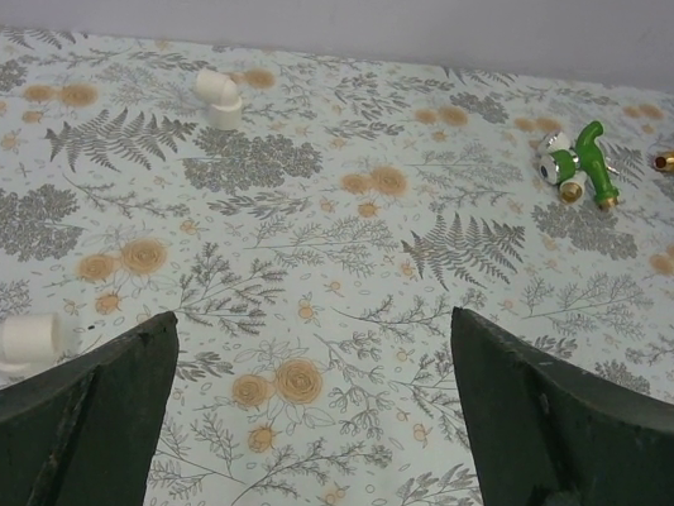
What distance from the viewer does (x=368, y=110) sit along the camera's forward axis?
63.9 centimetres

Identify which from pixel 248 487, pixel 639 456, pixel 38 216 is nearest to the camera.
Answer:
pixel 639 456

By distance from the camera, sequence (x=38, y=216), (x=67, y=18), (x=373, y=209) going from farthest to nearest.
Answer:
(x=67, y=18) → (x=373, y=209) → (x=38, y=216)

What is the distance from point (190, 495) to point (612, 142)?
70.0 centimetres

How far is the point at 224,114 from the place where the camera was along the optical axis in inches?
21.52

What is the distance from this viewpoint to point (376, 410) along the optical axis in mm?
406

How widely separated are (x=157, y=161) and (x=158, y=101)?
0.097 meters

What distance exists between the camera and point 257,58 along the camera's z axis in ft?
2.151

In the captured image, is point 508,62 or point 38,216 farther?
point 508,62

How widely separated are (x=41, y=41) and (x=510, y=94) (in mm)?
630

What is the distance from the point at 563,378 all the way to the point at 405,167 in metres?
0.511

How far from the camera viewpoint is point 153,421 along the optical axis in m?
0.126

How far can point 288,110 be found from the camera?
607 millimetres

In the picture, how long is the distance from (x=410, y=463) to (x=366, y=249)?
20.6cm

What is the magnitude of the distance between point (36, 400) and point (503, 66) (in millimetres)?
811

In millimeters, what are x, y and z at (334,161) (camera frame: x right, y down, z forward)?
(-3, -105, 569)

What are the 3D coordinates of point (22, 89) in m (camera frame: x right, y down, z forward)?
(-0.349, -0.182, 0.535)

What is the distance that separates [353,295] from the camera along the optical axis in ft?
1.533

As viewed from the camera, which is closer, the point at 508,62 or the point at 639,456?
the point at 639,456

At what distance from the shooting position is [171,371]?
0.143m

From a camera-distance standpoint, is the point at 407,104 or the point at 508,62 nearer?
the point at 407,104

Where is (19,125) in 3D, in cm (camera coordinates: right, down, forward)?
(-33.1, -13.3, 50.3)

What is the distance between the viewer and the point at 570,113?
0.737 meters
